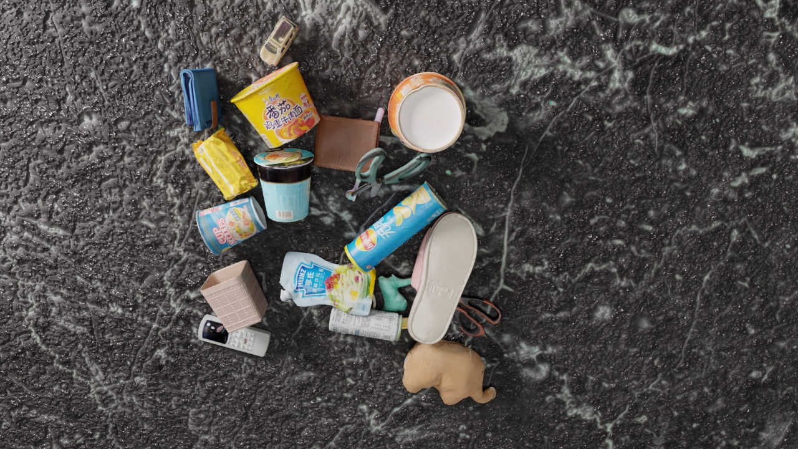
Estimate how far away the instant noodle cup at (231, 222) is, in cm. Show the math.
Edge pixels: (200, 235), (263, 211)
Actual size across the line of sight ~ 13.1 cm
Apparent size = sqrt((263 - 200)**2 + (235 - 211)**2) = 67 px
Focal length ~ 570 px
Distance from the camera = focal length * actual size / apparent size = 570 * 13.1 / 67 = 111.4 cm
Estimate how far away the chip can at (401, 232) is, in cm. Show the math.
Edge pixels: (351, 262), (437, 194)
Actual size across the line of sight ~ 21.6 cm
Apparent size = sqrt((437 - 351)**2 + (262 - 194)**2) = 110 px
Distance from the camera = focal length * actual size / apparent size = 570 * 21.6 / 110 = 111.9 cm
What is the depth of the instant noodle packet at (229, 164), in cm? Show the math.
Edge pixels: (208, 137), (245, 192)
Actual size across the line of sight ~ 12.6 cm
Apparent size = sqrt((245 - 208)**2 + (192 - 137)**2) = 66 px
Distance from the camera = focal length * actual size / apparent size = 570 * 12.6 / 66 = 108.8 cm
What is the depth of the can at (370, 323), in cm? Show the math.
Edge pixels: (329, 318), (401, 328)
Actual size across the line of sight ~ 15.0 cm
Apparent size = sqrt((401 - 329)**2 + (328 - 318)**2) = 73 px
Distance from the camera = focal length * actual size / apparent size = 570 * 15.0 / 73 = 117.1 cm
